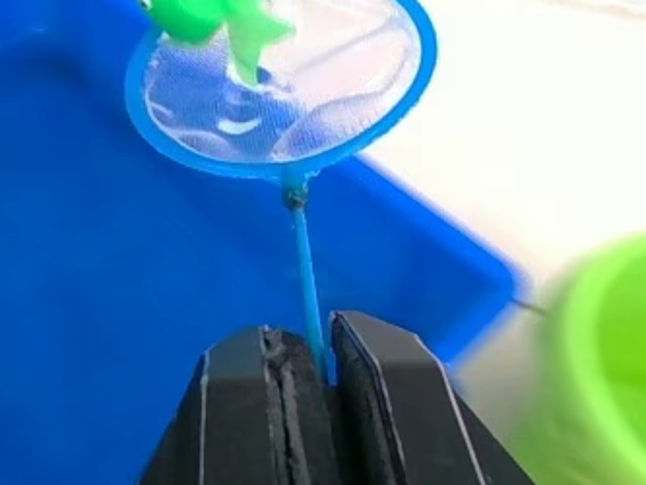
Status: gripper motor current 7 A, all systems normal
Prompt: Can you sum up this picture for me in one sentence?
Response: A dark gripper holds a small blue-rimmed net with a bright green toy in it, above a blue surface and near a green container.

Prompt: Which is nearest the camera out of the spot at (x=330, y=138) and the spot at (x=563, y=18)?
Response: Depth-wise, of the spot at (x=330, y=138) and the spot at (x=563, y=18), the nearer is the spot at (x=330, y=138).

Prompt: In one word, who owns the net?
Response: Unknown

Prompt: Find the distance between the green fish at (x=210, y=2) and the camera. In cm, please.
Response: The green fish at (x=210, y=2) is at a depth of 18.4 centimeters.

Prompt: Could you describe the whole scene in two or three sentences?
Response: Dark gripper jaws reach up from the bottom, pinching the thin handle of a round mesh net that has a bright green toy at its top edge. A large blue tray or bin fills the left side, next to a pale surface. A blurry lime-green container sits at the right edge.

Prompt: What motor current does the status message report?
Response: 7 A

